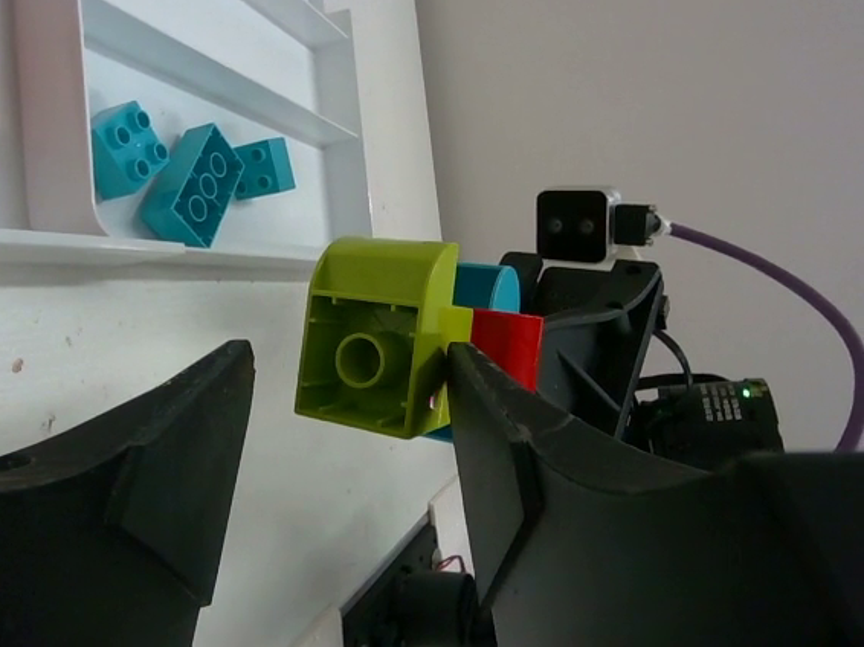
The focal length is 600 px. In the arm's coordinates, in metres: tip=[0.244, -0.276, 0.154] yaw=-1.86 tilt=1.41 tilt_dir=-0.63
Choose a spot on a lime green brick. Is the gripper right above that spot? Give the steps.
Lime green brick: at (382, 318)
Going straight down, the gripper lands at: (356, 354)
Error right in the picture ~ 0.001 m
Error up in the picture ~ 0.009 m
Picture right, in the arm's axes = (cos(yaw), sin(yaw)) = (cos(-1.86), sin(-1.86)) = (-0.285, -0.958)
Picture up, in the arm's axes = (-sin(yaw), cos(yaw)) = (0.958, -0.285)
Move = error right * picture right + error up * picture up = 0.001 * (-0.285, -0.958) + 0.009 * (0.958, -0.285) = (0.008, -0.004) m
New position = tip + move = (0.244, -0.276) + (0.008, -0.004) = (0.252, -0.280) m
Distance to move = sqrt(0.008**2 + (-0.004)**2) = 0.009 m
Lined up (within 0.02 m)? 0.009 < 0.02, so yes
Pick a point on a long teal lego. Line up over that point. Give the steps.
Long teal lego: at (130, 154)
Going straight down, the gripper lands at: (356, 354)
Error right in the picture ~ 0.030 m (as if seen from straight overhead; perspective puts the point's pixel left of the landing spot)
Error up in the picture ~ 0.106 m
Picture right, in the arm's axes = (cos(yaw), sin(yaw)) = (cos(-1.86), sin(-1.86)) = (-0.285, -0.958)
Picture up, in the arm's axes = (-sin(yaw), cos(yaw)) = (0.958, -0.285)
Move = error right * picture right + error up * picture up = 0.030 * (-0.285, -0.958) + 0.106 * (0.958, -0.285) = (0.093, -0.059) m
New position = tip + move = (0.244, -0.276) + (0.093, -0.059) = (0.337, -0.335) m
Distance to move = sqrt(0.093**2 + (-0.059)**2) = 0.110 m
Lined up already (within 0.02 m)? 0.110 >= 0.02, so no
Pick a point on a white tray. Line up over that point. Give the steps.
White tray: at (185, 14)
Going straight down, the gripper lands at: (356, 354)
Error right in the picture ~ 0.069 m (as if seen from straight overhead; perspective puts the point's pixel left of the landing spot)
Error up in the picture ~ 0.222 m
Picture right, in the arm's axes = (cos(yaw), sin(yaw)) = (cos(-1.86), sin(-1.86)) = (-0.285, -0.958)
Picture up, in the arm's axes = (-sin(yaw), cos(yaw)) = (0.958, -0.285)
Move = error right * picture right + error up * picture up = 0.069 * (-0.285, -0.958) + 0.222 * (0.958, -0.285) = (0.193, -0.129) m
New position = tip + move = (0.244, -0.276) + (0.193, -0.129) = (0.437, -0.405) m
Distance to move = sqrt(0.193**2 + (-0.129)**2) = 0.232 m
Lined up already (within 0.02 m)? 0.232 >= 0.02, so no
